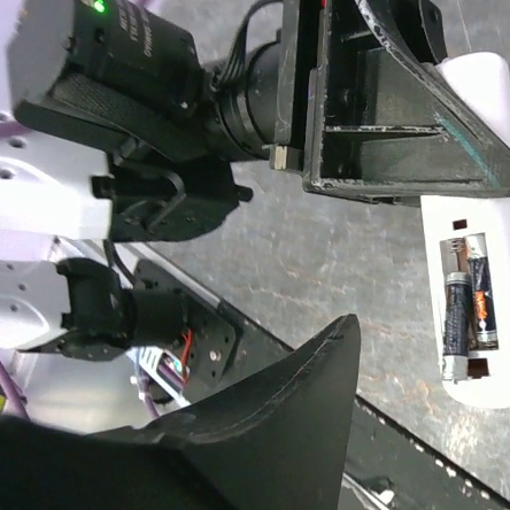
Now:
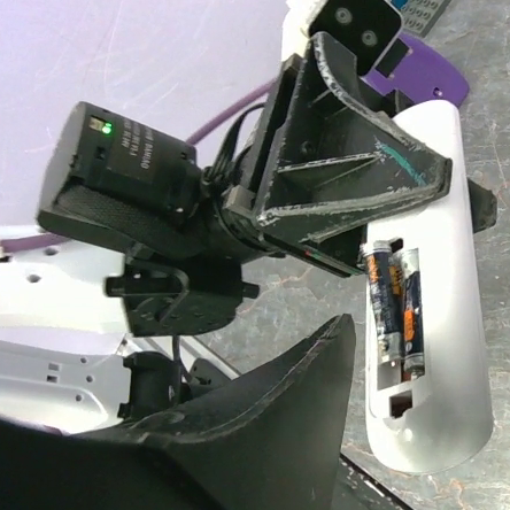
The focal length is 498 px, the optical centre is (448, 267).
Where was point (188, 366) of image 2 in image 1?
[132, 269]
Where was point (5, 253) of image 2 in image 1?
moved
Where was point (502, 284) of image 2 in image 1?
hidden
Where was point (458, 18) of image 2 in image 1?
out of view
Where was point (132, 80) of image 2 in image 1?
out of view
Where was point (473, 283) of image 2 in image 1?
moved
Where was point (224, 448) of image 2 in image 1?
on the gripper
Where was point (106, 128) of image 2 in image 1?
moved
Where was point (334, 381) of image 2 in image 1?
on the gripper
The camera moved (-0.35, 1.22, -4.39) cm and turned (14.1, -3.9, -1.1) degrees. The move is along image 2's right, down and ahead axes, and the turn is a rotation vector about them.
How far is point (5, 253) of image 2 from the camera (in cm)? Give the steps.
Same point in image 1: it moved, so can't triangulate
Depth by eye ≈ 28.1 cm
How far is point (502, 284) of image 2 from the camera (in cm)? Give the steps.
Same point in image 1: hidden, so can't triangulate
Depth by eye ≈ 46.0 cm
